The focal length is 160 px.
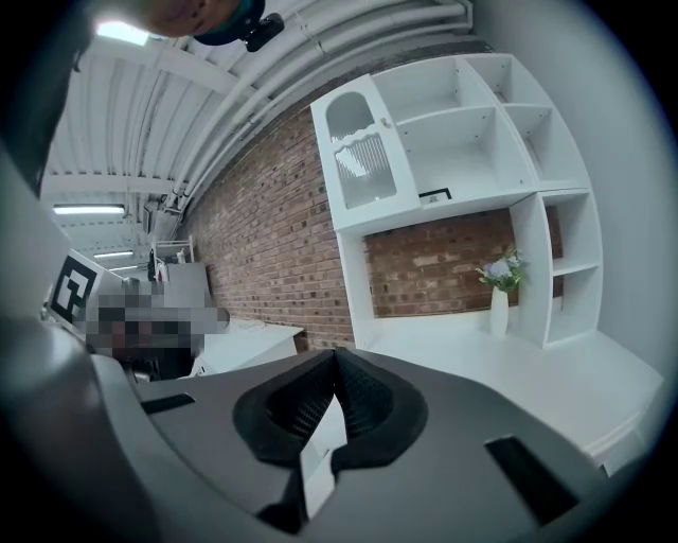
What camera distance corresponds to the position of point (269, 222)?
115.5cm

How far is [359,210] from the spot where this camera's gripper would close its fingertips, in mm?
474

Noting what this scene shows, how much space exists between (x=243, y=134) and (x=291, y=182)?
92.5cm

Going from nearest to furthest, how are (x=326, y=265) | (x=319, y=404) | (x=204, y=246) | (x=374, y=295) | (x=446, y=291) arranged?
(x=319, y=404) → (x=446, y=291) → (x=374, y=295) → (x=326, y=265) → (x=204, y=246)

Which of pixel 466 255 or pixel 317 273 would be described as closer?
pixel 466 255

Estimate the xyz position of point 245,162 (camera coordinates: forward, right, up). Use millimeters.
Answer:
(1268, -891, 1016)

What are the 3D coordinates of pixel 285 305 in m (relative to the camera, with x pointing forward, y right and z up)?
(1.161, -0.389, -0.293)

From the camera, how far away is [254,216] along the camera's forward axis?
4.059 ft

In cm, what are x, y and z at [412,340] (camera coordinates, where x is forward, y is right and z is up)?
(61.4, 32.5, -31.6)

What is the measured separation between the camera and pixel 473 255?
0.596 meters

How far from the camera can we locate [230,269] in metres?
1.513

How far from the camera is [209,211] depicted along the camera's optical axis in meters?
1.692

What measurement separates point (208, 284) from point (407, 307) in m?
2.269

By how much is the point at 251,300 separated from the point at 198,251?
1546 millimetres

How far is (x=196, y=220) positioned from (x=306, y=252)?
2.273 meters

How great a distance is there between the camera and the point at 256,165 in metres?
1.186

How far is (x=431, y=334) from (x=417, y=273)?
0.293 metres

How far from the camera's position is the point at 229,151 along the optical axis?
1.283m

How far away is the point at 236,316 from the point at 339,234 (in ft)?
5.315

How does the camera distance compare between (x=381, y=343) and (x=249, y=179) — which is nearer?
(x=381, y=343)

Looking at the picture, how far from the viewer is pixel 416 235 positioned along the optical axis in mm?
708

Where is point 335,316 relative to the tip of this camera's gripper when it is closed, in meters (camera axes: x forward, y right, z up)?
(0.865, -0.004, -0.255)

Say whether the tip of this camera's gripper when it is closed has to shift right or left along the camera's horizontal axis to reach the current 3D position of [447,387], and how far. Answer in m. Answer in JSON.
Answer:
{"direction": "right", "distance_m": 0.053}

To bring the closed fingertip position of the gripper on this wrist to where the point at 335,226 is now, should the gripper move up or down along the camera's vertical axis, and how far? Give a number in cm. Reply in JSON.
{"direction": "up", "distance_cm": 19.7}

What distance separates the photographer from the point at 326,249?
3.120 feet

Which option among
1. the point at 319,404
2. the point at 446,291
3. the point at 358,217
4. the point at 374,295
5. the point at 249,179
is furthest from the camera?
the point at 249,179

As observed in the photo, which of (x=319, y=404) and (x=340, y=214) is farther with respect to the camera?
(x=340, y=214)
